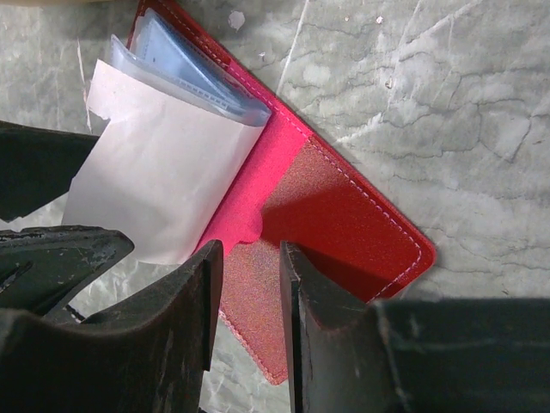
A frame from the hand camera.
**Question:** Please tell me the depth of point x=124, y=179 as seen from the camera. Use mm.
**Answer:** 147 mm

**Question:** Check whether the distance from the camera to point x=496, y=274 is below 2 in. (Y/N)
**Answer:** N

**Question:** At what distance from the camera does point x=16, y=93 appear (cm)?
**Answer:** 26.8 cm

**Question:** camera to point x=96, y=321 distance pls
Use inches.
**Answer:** 2.9 in

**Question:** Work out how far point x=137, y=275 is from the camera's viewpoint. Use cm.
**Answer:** 23.8 cm

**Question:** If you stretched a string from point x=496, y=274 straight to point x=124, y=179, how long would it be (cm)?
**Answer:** 13.4 cm

